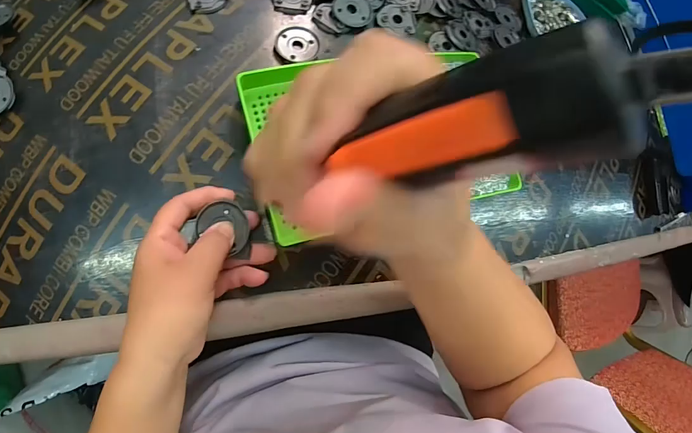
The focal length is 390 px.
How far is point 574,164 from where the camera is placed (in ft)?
1.460

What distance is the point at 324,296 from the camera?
0.322 metres

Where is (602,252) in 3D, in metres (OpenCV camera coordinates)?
(0.350, 0.031, 0.441)

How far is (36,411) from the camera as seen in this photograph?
443mm

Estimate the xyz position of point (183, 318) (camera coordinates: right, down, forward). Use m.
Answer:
(-0.104, 0.064, 0.228)

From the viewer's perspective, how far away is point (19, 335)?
241 mm

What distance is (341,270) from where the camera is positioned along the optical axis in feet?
1.110

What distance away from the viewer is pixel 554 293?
82.3 cm

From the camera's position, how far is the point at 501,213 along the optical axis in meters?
0.399

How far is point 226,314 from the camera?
0.979 feet

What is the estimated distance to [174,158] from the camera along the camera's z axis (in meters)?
0.311

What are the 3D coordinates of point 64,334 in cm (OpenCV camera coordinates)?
(-24.2, 9.3, 25.7)
